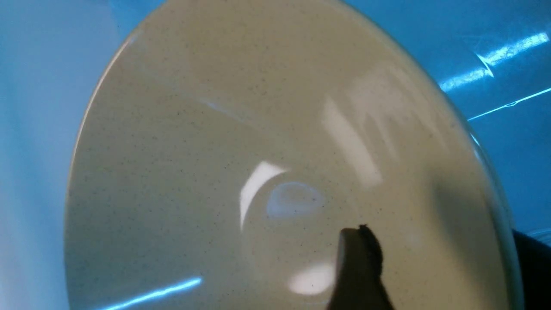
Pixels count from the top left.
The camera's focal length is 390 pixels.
Prompt: Estimate depth: point (x=511, y=243). Use m.
Response: 0.104

Prompt: What's the z-distance of point (x=234, y=242) from the camera, in m?
Response: 0.207

Prompt: From the camera, how far is point (x=456, y=96), in m?
Response: 0.265

Prompt: How far back from the lens is point (x=3, y=79), in m?
Response: 0.426

Prompt: distance point (x=509, y=57) and point (x=456, y=96)
Use m.
Response: 0.040

Prompt: Depth to point (x=509, y=57), please. Use m.
Response: 0.254

Prompt: Guess how far point (x=232, y=252) is from the lens. Use m.
Response: 0.207

Prompt: Not the pixel distance, the real one: how far is point (x=3, y=79) from point (x=484, y=24), in m?
Response: 0.468

